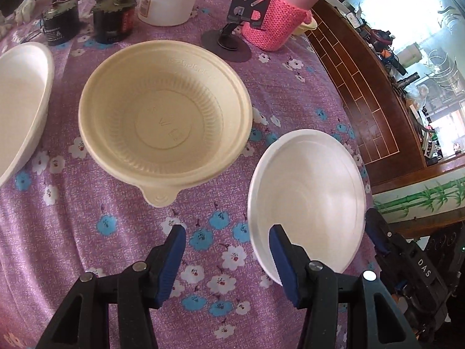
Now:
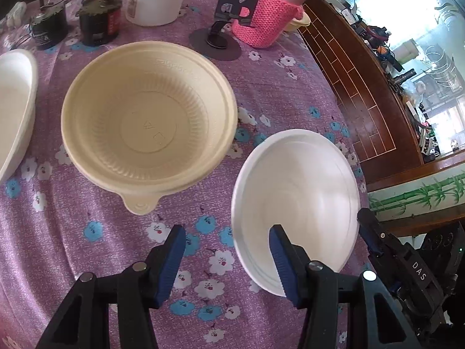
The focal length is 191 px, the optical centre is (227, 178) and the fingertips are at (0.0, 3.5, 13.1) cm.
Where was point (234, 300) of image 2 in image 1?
[245, 295]
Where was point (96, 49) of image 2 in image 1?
[110, 47]
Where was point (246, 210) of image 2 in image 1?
[260, 207]
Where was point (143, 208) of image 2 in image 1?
[162, 201]
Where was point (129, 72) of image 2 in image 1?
[145, 70]
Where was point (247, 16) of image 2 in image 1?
[258, 19]
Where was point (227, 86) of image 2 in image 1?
[241, 86]
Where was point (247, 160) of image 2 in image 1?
[262, 159]
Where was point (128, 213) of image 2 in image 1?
[143, 207]
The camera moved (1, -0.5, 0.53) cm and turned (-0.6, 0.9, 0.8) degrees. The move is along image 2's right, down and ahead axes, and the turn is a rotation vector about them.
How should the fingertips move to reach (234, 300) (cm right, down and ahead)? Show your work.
Same point in image 1: (245, 295)
Lens distortion: too large to triangulate
Depth ≈ 16.3 cm
Right of the camera ≈ 0.7 cm
Down from the camera ≈ 12.1 cm
From the fingertips = (right, down, depth) − fingertips = (0.7, 12.1, 16.3) − (0.0, 3.5, 13.1) = (0.7, 8.6, 3.2) cm
Would the fingertips close on that exact spot? no
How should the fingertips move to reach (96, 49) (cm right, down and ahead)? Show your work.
Same point in image 1: (110, 47)
Lens distortion: too large to triangulate
Depth ≈ 15.6 cm
Right of the camera ≈ -16.6 cm
Down from the camera ≈ -16.3 cm
From the fingertips = (right, down, depth) − fingertips = (-16.6, -16.3, 15.6) − (0.0, 3.5, 13.1) = (-16.6, -19.8, 2.5) cm
Would the fingertips close on that exact spot? no
